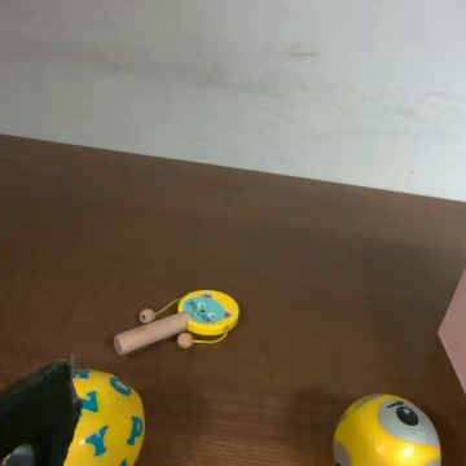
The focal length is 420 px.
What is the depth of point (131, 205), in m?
0.496
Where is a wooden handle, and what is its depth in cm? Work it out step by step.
Location: (143, 335)
Opposite edges: (116, 346), (191, 317)
Span in pixels = sqrt((191 - 116)**2 + (346 - 317)**2) = 80 px
Physical span ~ 5.8 cm
Depth = focal length * physical span / span in pixels = 420 * 5.8 / 80 = 30.4 cm
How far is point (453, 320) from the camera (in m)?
0.347
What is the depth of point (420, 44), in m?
0.522
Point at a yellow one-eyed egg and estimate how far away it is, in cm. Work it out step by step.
Location: (385, 434)
Opposite edges: (335, 430), (435, 430)
Span in pixels = 435 - 335 = 100 px
Physical span ~ 5.3 cm
Depth = focal length * physical span / span in pixels = 420 * 5.3 / 100 = 22.3 cm
